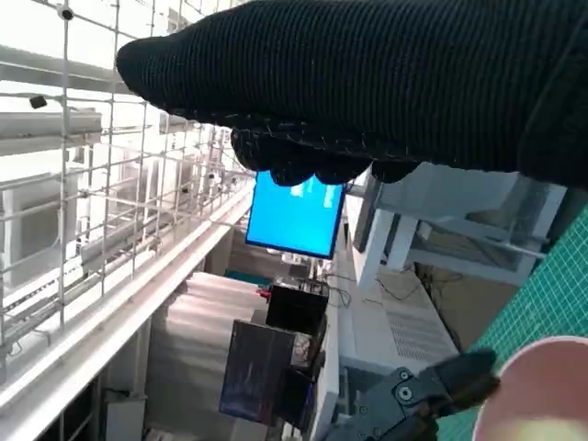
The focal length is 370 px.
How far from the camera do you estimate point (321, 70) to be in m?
0.063

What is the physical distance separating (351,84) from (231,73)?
23mm

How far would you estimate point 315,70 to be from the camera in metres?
0.063

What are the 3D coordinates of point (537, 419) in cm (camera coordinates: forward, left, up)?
(24.7, -16.4, -13.4)

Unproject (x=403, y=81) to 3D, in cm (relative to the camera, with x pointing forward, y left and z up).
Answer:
(6.0, -1.8, 2.2)

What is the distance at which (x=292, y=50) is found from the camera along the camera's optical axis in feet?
0.210

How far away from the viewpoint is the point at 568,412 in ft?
0.777

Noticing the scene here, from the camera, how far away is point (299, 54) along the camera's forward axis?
0.209 ft

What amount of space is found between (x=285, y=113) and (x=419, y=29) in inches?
1.03

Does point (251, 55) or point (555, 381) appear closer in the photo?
point (251, 55)

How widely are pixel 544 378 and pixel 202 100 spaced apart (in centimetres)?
27.4

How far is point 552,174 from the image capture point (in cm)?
5.5

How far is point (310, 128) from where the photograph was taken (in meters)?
0.069

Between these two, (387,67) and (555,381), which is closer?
(387,67)

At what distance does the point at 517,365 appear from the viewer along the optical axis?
242 mm

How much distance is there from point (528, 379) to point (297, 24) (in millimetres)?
276

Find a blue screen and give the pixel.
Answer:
(297, 216)
